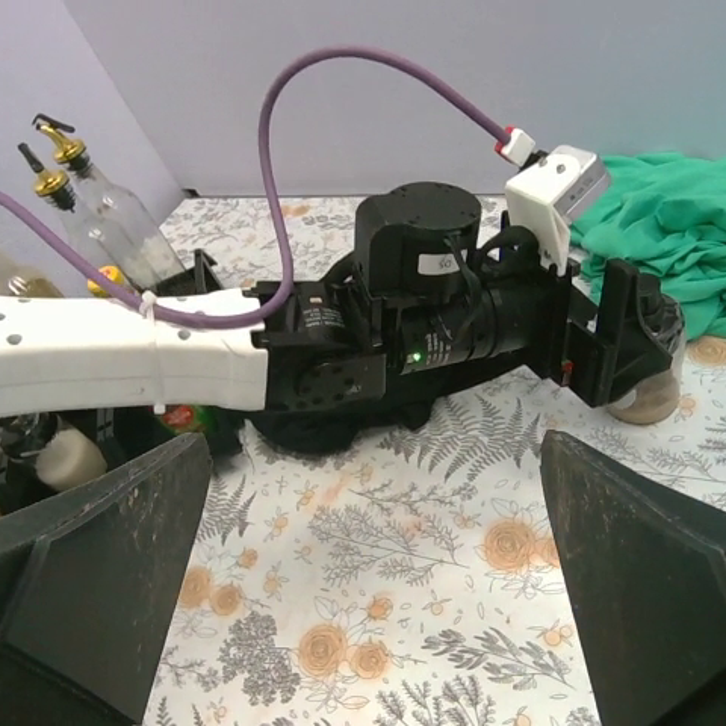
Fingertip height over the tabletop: 35 centimeters
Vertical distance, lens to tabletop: 47 centimeters
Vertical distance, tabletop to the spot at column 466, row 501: 0 centimeters
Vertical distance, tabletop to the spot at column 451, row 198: 27 centimeters
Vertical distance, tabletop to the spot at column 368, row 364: 21 centimeters
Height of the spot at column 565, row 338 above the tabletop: 15 centimeters
